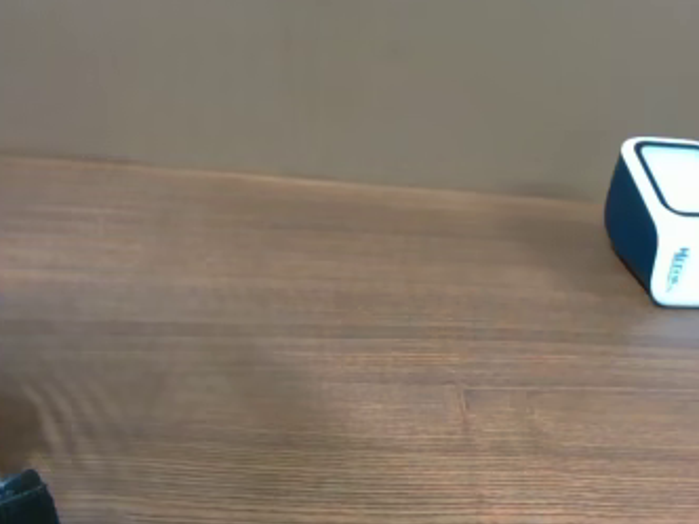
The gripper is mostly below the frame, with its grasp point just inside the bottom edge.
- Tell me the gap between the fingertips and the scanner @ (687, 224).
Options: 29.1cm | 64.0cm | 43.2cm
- 43.2cm
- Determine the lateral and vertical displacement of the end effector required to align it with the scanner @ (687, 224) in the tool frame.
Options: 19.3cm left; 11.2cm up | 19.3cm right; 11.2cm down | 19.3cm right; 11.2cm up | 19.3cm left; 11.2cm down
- 19.3cm right; 11.2cm down
